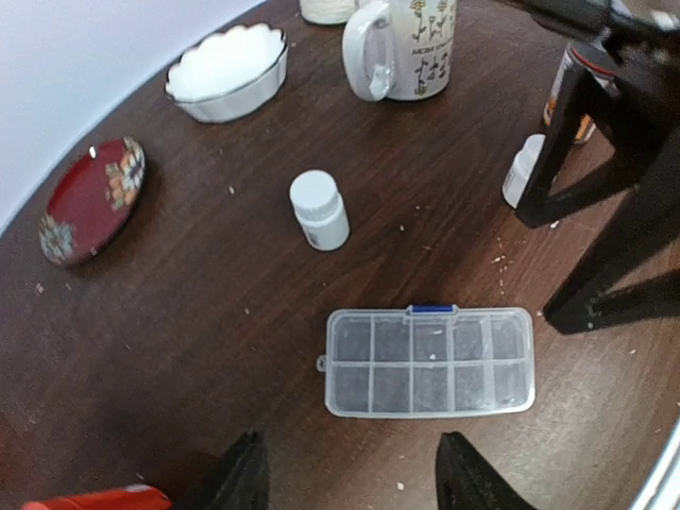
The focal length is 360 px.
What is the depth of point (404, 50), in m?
0.26
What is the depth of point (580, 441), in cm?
19.0
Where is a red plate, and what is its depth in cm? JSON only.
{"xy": [90, 204], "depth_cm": 31.3}
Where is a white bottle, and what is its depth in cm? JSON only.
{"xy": [315, 196], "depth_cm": 21.7}
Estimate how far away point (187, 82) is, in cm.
34.0
